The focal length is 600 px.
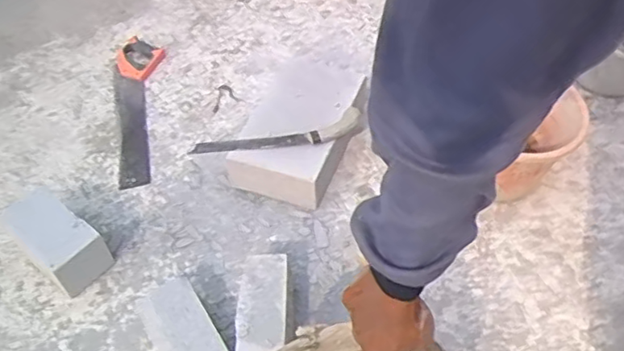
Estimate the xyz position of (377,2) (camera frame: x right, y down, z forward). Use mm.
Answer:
(194, -514, 1768)

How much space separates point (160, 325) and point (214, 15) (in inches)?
43.05

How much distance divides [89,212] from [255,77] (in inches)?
21.61

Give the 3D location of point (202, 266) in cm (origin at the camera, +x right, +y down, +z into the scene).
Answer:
(-22.3, 18.5, 121.9)

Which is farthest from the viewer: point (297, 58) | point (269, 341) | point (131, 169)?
point (297, 58)

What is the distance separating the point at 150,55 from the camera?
168.1cm

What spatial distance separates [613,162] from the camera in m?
1.31

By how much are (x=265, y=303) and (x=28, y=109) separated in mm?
991

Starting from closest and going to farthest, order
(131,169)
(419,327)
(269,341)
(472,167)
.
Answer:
(472,167)
(419,327)
(269,341)
(131,169)

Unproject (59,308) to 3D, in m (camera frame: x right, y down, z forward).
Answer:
(-0.502, 0.265, 1.187)

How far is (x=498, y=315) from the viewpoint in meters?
1.08

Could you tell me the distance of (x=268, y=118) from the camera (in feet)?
4.67

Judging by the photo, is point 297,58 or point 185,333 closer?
point 185,333

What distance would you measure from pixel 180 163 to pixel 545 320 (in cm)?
85.7

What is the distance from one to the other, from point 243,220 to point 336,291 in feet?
0.91

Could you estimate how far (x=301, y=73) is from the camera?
5.089 ft

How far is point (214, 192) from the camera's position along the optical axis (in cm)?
135.3

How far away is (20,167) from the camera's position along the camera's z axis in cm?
146.7

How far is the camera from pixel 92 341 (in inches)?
44.34

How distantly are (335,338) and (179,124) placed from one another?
2.969 ft

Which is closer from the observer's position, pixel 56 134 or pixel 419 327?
pixel 419 327

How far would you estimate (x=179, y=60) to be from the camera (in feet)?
5.54

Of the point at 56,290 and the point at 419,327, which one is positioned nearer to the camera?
the point at 419,327
